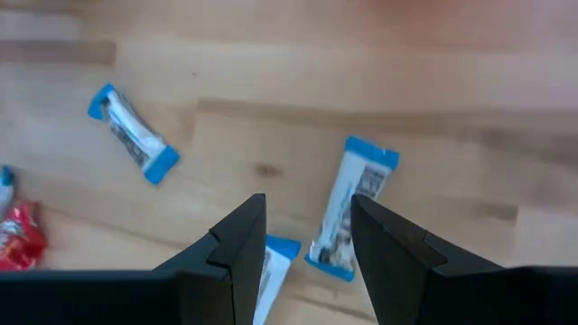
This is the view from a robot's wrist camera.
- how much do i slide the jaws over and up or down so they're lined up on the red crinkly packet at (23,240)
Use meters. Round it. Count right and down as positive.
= (-0.25, 0.11)
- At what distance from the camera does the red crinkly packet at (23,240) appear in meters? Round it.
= 0.27
